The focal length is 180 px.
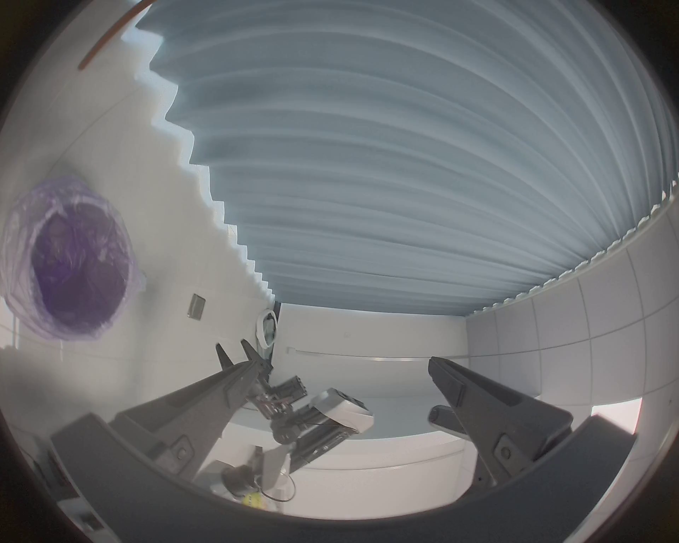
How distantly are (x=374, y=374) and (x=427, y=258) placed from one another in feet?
5.669

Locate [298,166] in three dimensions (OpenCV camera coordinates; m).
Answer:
(-0.142, -0.366, 0.578)

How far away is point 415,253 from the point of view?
105.6 cm

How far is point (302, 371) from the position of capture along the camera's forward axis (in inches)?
80.69

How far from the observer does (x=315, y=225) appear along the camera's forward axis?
925 millimetres

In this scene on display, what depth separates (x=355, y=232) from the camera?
943mm

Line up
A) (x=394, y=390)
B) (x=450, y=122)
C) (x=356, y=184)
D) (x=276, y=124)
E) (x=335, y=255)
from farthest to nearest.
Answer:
(x=394, y=390), (x=335, y=255), (x=356, y=184), (x=276, y=124), (x=450, y=122)

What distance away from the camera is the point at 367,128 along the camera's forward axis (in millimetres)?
489

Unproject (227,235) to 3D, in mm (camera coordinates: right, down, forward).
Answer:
(-683, -218, 1003)

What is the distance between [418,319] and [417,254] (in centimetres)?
169.5

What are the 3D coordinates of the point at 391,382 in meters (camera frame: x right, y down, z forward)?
(0.665, 1.427, 2.088)

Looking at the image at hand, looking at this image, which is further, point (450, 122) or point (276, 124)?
point (276, 124)

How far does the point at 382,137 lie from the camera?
517 millimetres

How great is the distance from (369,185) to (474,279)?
4.010ft

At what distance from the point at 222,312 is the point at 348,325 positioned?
1.604m

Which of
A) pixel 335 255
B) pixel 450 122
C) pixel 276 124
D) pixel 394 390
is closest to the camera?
pixel 450 122

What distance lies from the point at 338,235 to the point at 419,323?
2.052 metres

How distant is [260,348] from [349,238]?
60.57 inches

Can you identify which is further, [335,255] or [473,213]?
[335,255]

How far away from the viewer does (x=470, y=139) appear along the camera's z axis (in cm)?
42.3

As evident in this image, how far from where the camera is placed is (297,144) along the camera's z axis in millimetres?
557

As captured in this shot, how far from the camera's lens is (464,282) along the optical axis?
1.347 m

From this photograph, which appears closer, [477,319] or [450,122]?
[450,122]
